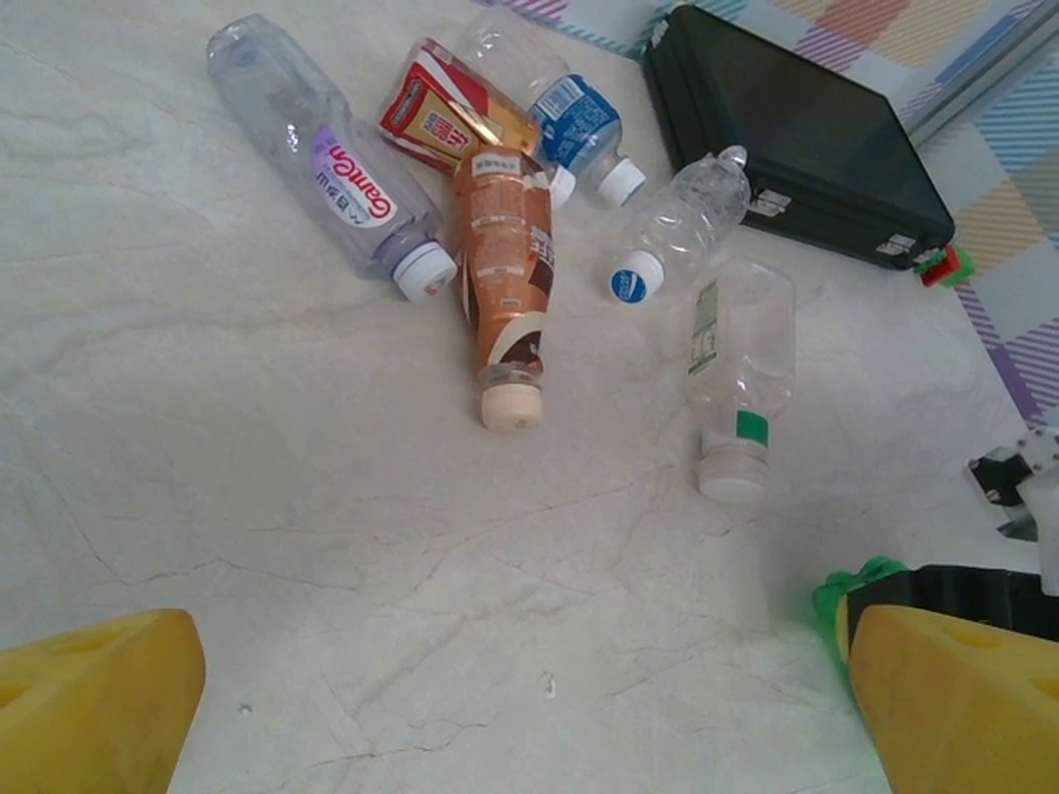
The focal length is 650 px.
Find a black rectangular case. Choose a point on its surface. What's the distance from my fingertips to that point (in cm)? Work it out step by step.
Where the fingertips would meet: at (525, 644), depth ≈ 9.3 cm
Black rectangular case: at (839, 182), depth ≈ 55.2 cm
Forward = object depth − fingertip depth = 55.2 − 9.3 = 45.9 cm
Right of the fingertips ≈ 27.3 cm
Down from the fingertips ≈ -22.0 cm
Distance = √(forward² + right² + down²) = √(45.9² + 27.3² + (-22.0)²) = 57.8 cm
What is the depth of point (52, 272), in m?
0.296
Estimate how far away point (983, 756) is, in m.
0.068
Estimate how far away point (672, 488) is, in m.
0.402
